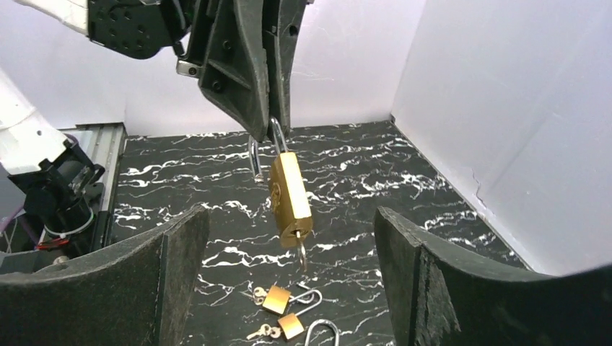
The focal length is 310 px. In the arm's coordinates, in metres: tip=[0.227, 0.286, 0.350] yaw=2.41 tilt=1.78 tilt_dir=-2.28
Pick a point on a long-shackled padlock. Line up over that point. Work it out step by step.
Long-shackled padlock: pixel (286, 183)
Going straight down, the gripper lands at: (288, 222)
Error right in the image ~ -0.003 m
Error up in the image ~ 0.019 m
Image right, in the arm's axes = (cos(yaw), sin(yaw)) = (cos(2.41), sin(2.41)) = (-0.744, 0.668)
Image up, in the arm's axes = (-sin(yaw), cos(yaw)) = (-0.668, -0.744)
Move = error right * image right + error up * image up = -0.003 * (-0.744, 0.668) + 0.019 * (-0.668, -0.744) = (-0.010, -0.016) m
Goal = tip + move = (0.227, 0.286) + (-0.010, -0.016) = (0.217, 0.270) m
Distance to move = sqrt((-0.010)**2 + (-0.016)**2) = 0.019 m
Already lined up (within 0.02 m)? 0.019 < 0.02, so yes
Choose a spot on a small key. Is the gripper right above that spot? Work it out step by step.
Small key: pixel (264, 331)
Going straight down, the gripper lands at: (288, 222)
Error right in the image ~ -0.005 m
Error up in the image ~ 0.099 m (measured in the arm's xy plane; from this camera angle, the point appears below the landing spot)
Image right, in the arm's axes = (cos(yaw), sin(yaw)) = (cos(2.41), sin(2.41)) = (-0.744, 0.668)
Image up, in the arm's axes = (-sin(yaw), cos(yaw)) = (-0.668, -0.744)
Move = error right * image right + error up * image up = -0.005 * (-0.744, 0.668) + 0.099 * (-0.668, -0.744) = (-0.062, -0.077) m
Goal = tip + move = (0.227, 0.286) + (-0.062, -0.077) = (0.165, 0.209) m
Distance to move = sqrt((-0.062)**2 + (-0.077)**2) = 0.099 m
Lined up (within 0.02 m)? 0.099 >= 0.02, so no
